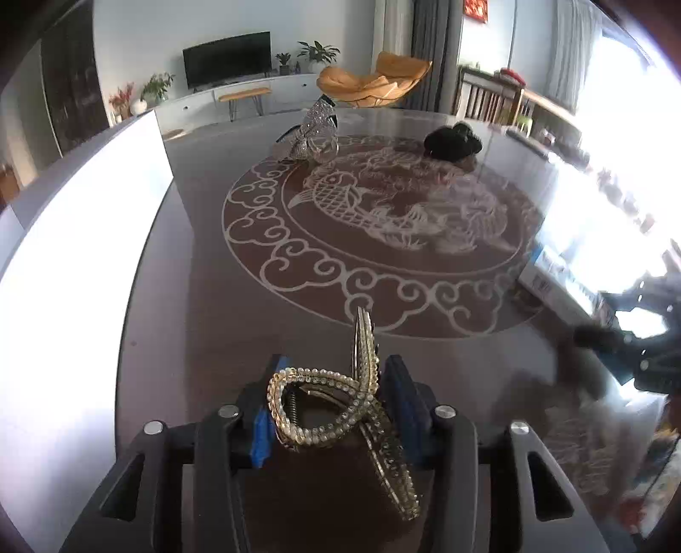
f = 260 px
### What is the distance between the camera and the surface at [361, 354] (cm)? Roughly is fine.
around 12 cm

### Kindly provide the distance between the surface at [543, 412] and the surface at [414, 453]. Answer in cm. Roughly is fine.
around 12 cm

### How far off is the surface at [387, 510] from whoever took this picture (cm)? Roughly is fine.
around 9 cm

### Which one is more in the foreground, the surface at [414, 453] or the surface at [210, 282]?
the surface at [414, 453]

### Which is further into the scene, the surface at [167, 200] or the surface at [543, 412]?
the surface at [167, 200]

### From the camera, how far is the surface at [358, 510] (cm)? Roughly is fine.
around 9 cm

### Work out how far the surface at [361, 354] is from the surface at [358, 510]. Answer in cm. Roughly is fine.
around 8 cm

